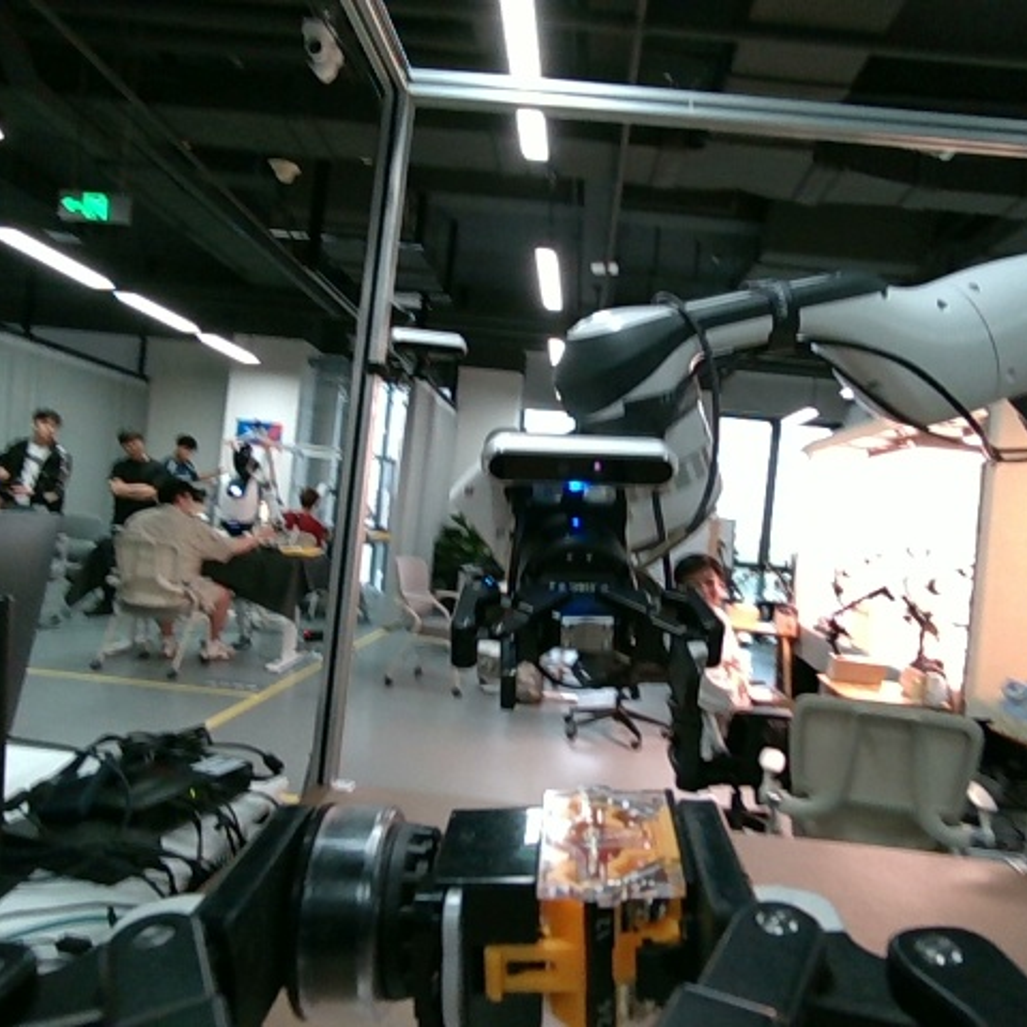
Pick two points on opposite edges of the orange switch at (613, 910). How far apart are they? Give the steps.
Actual span ~ 2.4 cm
Edges: (537, 880), (680, 938)
Span in pixels = sqrt((680 - 537)**2 + (938 - 880)**2) = 154 px
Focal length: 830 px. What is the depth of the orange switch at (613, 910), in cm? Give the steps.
Depth = focal length * actual span / span in pixels = 830 * 2.4 / 154 = 12.9 cm
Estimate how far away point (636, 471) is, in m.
0.410
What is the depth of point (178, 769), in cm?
119.8
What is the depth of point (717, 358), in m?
0.545
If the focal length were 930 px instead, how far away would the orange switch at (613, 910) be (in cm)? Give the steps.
Depth = focal length * actual span / span in pixels = 930 * 2.4 / 154 = 14.5 cm
